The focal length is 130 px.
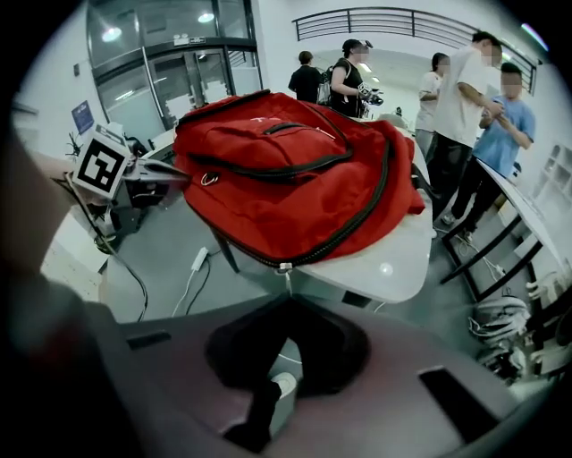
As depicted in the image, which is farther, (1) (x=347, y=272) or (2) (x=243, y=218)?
(2) (x=243, y=218)

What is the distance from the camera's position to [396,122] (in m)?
0.94

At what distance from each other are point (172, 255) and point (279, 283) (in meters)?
1.12

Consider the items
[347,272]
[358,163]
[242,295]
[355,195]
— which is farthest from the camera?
[242,295]

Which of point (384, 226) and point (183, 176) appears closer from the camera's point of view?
point (384, 226)

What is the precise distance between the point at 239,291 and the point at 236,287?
34 mm

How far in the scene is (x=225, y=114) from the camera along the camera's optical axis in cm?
18.4

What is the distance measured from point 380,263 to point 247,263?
943 mm

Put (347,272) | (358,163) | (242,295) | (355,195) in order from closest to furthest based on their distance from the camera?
(347,272)
(355,195)
(358,163)
(242,295)

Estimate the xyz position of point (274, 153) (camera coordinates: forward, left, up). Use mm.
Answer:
(133, 17, 79)

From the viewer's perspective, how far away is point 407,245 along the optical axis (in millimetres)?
118

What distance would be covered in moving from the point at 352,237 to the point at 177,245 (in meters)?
1.59

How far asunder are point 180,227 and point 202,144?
1.59 metres

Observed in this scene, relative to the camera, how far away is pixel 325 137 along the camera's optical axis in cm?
18.6

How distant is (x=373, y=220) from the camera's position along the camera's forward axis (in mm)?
123

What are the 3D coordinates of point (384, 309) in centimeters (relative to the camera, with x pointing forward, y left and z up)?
(66.3, -58.2, -50.1)

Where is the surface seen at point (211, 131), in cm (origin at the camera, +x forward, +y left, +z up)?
(16.0, 11.8, 14.5)

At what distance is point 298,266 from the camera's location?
0.398ft

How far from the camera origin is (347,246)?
0.12m

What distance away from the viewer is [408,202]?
0.392ft

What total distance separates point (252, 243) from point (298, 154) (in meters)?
0.11

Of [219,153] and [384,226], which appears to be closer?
[384,226]

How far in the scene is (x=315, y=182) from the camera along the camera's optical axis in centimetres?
13.2
